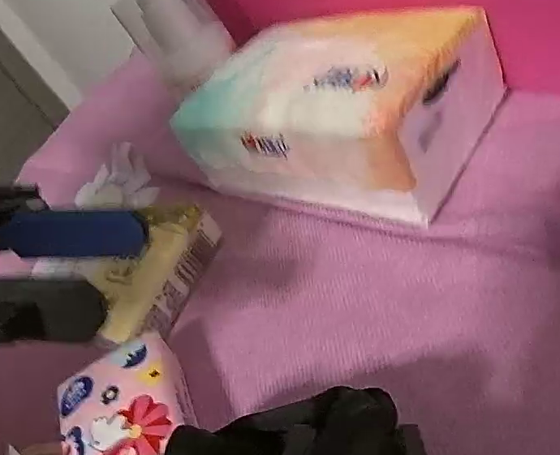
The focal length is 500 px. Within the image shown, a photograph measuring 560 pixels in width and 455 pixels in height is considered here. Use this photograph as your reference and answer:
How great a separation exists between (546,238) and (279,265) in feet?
0.355

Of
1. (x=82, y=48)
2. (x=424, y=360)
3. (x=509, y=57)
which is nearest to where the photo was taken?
(x=424, y=360)

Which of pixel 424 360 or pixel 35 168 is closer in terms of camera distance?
pixel 424 360

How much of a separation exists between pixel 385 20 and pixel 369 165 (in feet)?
0.251

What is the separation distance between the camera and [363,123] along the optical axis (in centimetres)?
15.7

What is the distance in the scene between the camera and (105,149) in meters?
0.424

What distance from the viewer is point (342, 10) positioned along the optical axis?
0.752 feet

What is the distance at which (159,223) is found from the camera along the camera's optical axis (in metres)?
0.238

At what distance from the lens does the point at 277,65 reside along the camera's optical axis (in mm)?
209

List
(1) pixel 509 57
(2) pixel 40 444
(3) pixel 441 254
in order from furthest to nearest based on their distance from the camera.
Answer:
(2) pixel 40 444, (1) pixel 509 57, (3) pixel 441 254

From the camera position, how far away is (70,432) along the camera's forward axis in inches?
6.52

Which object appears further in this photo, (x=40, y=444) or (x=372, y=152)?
(x=40, y=444)

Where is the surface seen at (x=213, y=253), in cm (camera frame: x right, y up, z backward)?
(-3.2, -1.2, -24.0)

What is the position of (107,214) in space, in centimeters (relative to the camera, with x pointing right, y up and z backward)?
(-6.0, 0.6, -16.6)

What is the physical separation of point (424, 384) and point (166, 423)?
8.5 centimetres

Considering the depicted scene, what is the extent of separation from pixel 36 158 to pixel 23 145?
1.001 metres

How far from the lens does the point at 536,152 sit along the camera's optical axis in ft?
0.589

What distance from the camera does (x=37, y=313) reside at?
0.119 m

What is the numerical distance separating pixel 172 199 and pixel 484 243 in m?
0.192

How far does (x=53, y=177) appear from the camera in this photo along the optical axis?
1.530 feet

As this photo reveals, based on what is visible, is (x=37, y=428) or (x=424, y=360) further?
(x=37, y=428)

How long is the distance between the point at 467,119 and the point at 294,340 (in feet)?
0.361

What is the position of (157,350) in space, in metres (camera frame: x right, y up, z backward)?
(-0.046, -0.044, -0.178)
